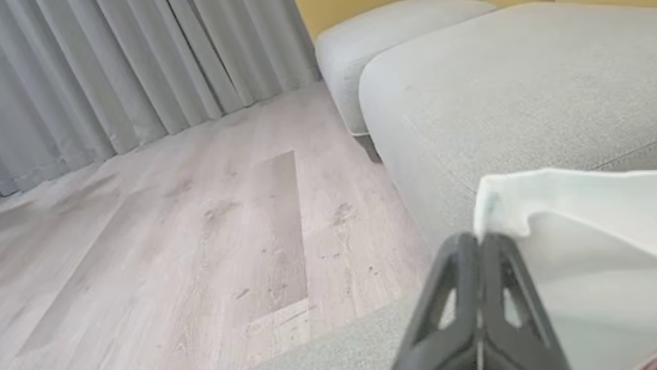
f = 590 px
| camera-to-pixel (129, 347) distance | 136 centimetres |
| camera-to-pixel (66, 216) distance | 269 centimetres |
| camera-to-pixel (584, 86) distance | 66 centimetres |
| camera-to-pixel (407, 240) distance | 129 centimetres |
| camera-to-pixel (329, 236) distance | 147 centimetres |
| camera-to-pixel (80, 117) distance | 358 centimetres |
